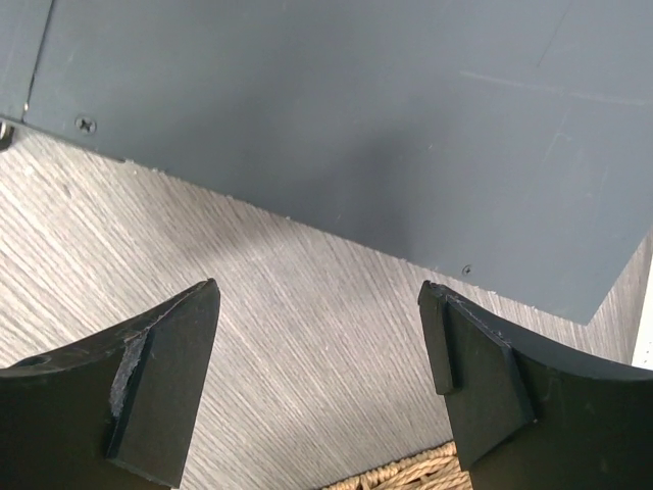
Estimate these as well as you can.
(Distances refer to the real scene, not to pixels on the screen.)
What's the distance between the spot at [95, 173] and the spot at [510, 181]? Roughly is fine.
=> Approximately 169 millimeters.
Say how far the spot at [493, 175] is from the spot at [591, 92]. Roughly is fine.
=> My estimate is 55 millimeters.
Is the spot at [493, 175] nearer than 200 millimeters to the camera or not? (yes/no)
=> Yes.
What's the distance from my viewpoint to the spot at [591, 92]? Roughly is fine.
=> Somewhere near 166 millimeters.
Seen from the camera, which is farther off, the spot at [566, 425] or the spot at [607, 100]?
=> It would be the spot at [607, 100].
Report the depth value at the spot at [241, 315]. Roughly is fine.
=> 200 millimeters or so.
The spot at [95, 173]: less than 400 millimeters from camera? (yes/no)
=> Yes.
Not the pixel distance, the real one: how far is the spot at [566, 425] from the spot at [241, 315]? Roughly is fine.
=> Approximately 159 millimeters.
